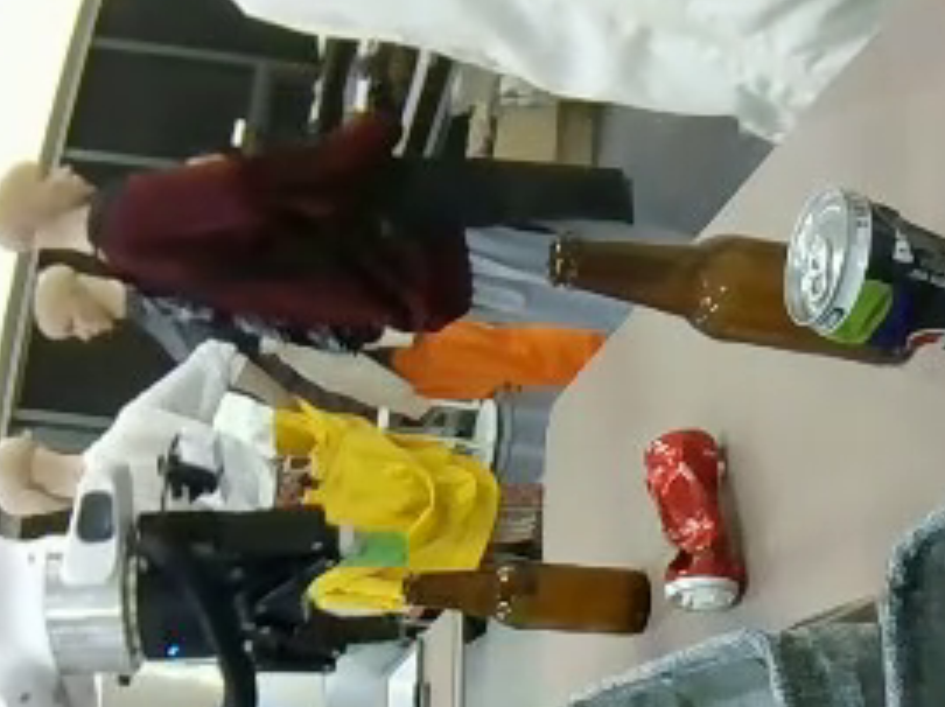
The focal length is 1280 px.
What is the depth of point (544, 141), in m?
4.20
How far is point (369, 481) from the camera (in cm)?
275.5
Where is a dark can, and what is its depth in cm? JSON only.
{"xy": [876, 281], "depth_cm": 44.8}
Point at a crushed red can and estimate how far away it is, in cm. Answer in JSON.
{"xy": [705, 579], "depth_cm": 82.5}
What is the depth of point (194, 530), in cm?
71.6
